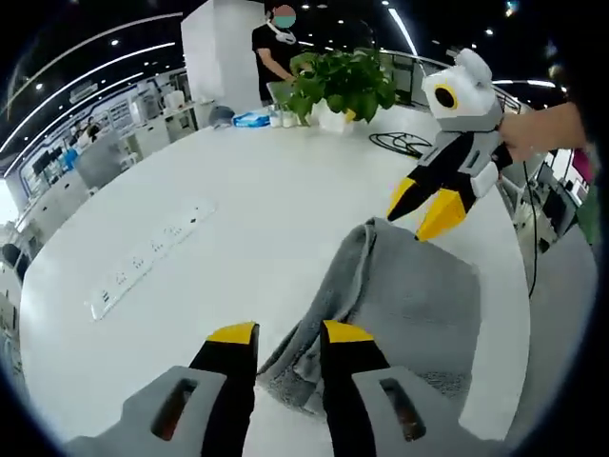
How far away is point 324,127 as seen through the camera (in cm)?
61.6

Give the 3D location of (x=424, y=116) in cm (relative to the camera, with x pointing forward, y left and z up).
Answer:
(103.9, -90.8, 81.9)

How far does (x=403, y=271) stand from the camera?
167mm

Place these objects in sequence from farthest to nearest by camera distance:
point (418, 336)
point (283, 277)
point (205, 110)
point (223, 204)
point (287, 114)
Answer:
point (205, 110) > point (287, 114) > point (223, 204) > point (283, 277) > point (418, 336)

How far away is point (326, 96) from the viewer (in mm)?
465

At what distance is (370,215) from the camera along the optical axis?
0.296 m

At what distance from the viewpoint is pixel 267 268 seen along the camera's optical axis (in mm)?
235

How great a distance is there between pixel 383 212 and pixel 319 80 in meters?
0.418

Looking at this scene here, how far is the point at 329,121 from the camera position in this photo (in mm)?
585

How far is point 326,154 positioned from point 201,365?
477 mm

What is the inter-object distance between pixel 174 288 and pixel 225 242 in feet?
0.314

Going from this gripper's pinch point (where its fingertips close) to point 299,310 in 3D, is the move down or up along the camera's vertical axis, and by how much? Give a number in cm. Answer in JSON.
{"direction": "down", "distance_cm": 2.9}

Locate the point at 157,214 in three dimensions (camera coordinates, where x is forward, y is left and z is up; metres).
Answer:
(0.327, 0.273, 0.035)

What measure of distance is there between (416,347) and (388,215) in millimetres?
132

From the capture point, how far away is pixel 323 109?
0.568 metres

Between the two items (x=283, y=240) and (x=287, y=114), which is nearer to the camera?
(x=283, y=240)

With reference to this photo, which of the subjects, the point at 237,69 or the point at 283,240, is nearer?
the point at 283,240

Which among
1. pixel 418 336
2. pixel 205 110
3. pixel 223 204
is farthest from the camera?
pixel 205 110

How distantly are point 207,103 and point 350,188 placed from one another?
3.153m

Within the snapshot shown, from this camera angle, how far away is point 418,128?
0.736 meters

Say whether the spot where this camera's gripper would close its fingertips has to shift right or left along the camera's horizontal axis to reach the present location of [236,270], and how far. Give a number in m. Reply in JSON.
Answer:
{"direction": "left", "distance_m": 0.070}

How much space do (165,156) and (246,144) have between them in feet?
1.068

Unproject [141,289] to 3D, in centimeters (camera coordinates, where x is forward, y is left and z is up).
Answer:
(20.9, 21.4, -7.9)

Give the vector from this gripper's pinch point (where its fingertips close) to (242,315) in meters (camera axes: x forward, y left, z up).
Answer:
(0.068, 0.054, -0.036)

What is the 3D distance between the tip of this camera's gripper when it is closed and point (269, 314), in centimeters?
8.1

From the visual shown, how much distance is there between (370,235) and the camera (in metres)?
0.176

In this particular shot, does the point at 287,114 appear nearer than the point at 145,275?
No
